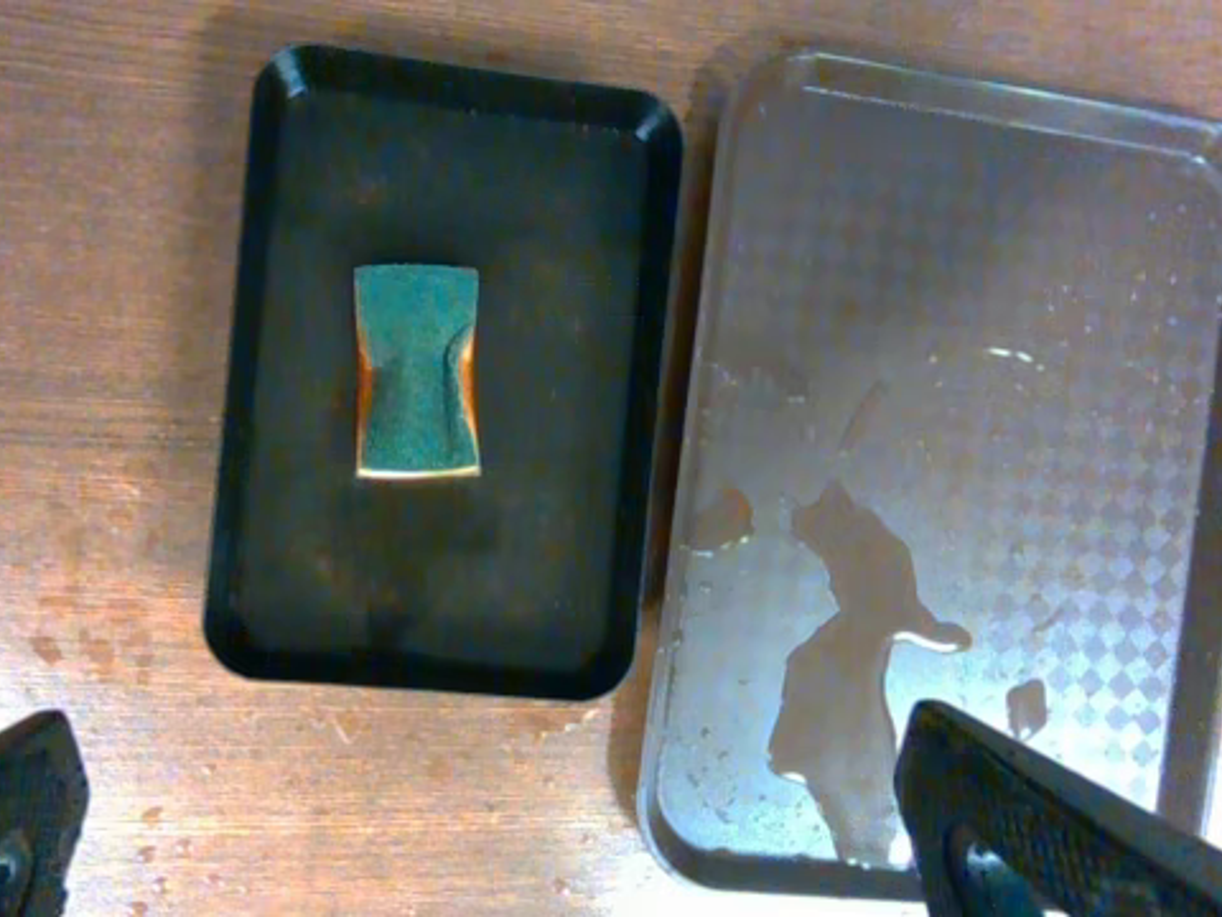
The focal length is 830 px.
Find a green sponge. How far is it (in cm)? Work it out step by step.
Pixel: (418, 296)
Endpoints: (416, 265), (418, 476)
Span in the image = √((418 − 416)² + (476 − 265)²) = 211 px
Physical span ≈ 9.4 cm
Depth = focal length × physical span ÷ span in the image = 830 × 9.4 ÷ 211 = 37.0 cm
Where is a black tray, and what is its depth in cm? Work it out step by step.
Pixel: (428, 584)
Endpoints: (415, 686), (473, 70)
Span in the image = √((473 − 415)² + (686 − 70)²) = 619 px
Physical span ≈ 28.6 cm
Depth = focal length × physical span ÷ span in the image = 830 × 28.6 ÷ 619 = 38.3 cm
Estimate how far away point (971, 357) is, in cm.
42.4
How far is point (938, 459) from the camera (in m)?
0.423
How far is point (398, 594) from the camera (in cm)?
39.5
